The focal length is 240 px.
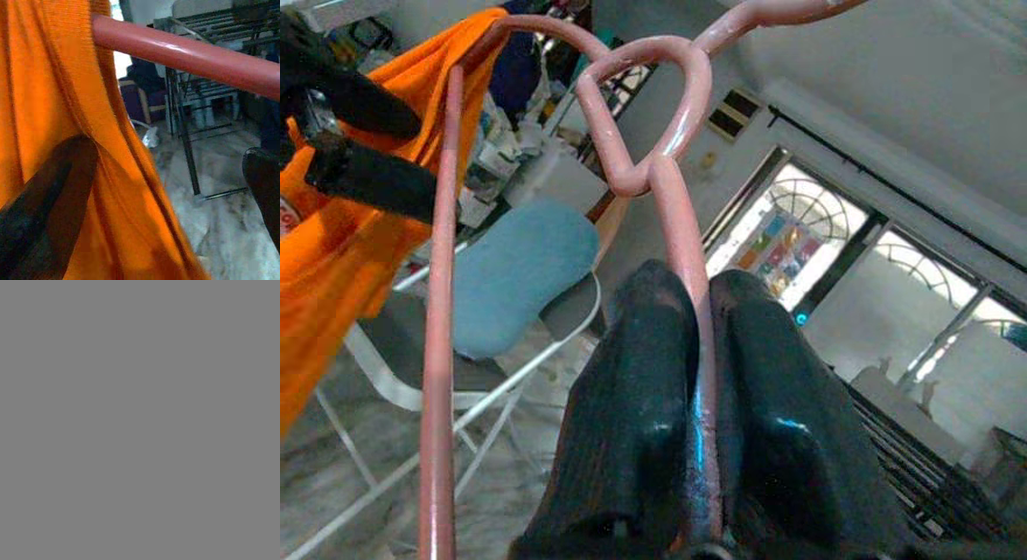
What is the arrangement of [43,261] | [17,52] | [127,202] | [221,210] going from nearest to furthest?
[43,261], [17,52], [127,202], [221,210]

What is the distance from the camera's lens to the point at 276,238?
0.248ft

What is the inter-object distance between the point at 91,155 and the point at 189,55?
0.169ft

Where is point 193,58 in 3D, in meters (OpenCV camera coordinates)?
(0.017, -0.026, 0.075)

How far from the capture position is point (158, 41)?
0.245 feet

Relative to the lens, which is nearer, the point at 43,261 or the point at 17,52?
the point at 43,261

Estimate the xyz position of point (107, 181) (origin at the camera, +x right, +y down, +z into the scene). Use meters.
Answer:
(-0.014, 0.019, 0.106)

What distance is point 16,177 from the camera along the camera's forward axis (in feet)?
0.305

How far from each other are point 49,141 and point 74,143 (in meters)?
0.012

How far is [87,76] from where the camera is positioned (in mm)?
82

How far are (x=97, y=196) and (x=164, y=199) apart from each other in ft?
0.100

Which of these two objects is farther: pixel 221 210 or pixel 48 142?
pixel 221 210

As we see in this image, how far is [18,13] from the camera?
8.0 cm

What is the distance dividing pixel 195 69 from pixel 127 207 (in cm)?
6.7

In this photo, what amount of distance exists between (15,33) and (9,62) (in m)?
0.010

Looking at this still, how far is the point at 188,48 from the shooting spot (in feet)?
0.244

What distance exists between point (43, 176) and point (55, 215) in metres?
0.013

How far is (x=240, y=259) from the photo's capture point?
88.3 centimetres

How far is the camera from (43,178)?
70mm

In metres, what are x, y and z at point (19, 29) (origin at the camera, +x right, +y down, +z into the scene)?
(-0.040, -0.037, 0.082)

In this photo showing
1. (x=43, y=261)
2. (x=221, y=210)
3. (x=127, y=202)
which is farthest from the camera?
(x=221, y=210)

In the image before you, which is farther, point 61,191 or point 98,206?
point 98,206

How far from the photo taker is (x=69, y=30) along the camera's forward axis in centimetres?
7.7
